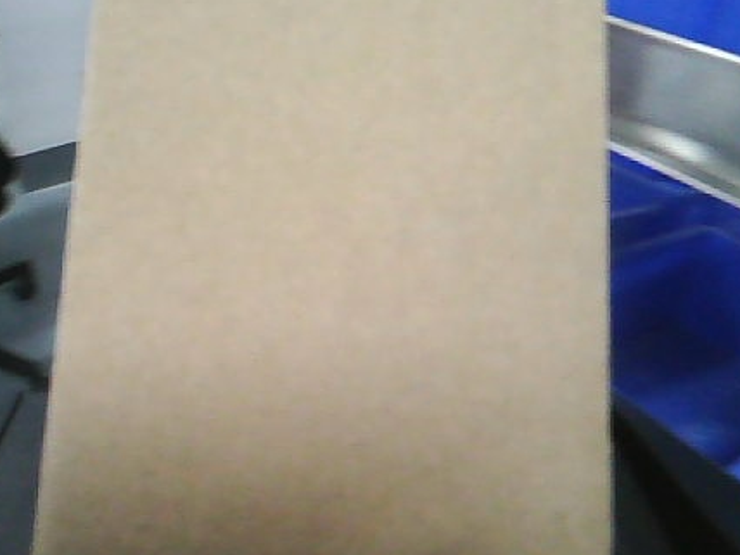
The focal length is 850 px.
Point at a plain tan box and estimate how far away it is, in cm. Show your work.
Location: (338, 256)
Edges: (68, 238), (607, 238)
Apparent span = 607 − 68 = 539 px
Actual span ≈ 5.0 cm
Depth = focal length × actual span / apparent span = 850 × 5.0 / 539 = 7.9 cm
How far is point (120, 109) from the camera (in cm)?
8.0
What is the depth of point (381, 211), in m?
0.079
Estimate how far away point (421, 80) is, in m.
0.080
